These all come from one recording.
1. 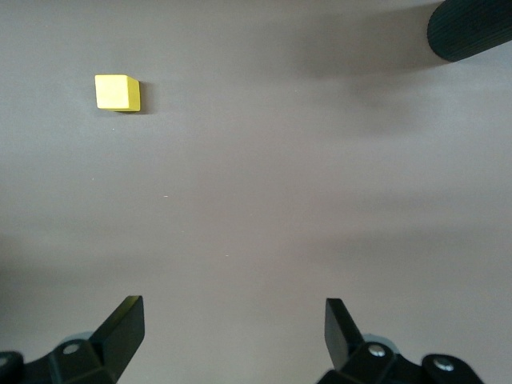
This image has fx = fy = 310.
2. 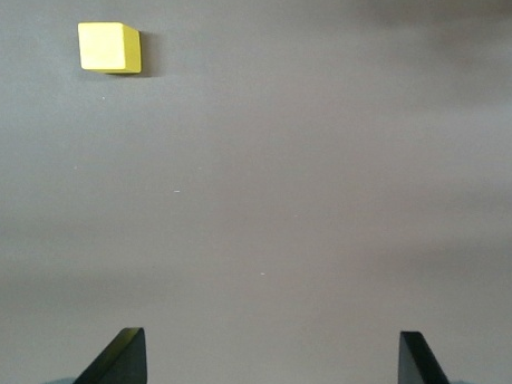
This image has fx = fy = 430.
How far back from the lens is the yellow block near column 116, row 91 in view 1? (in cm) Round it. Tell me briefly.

Estimated at 46 centimetres.

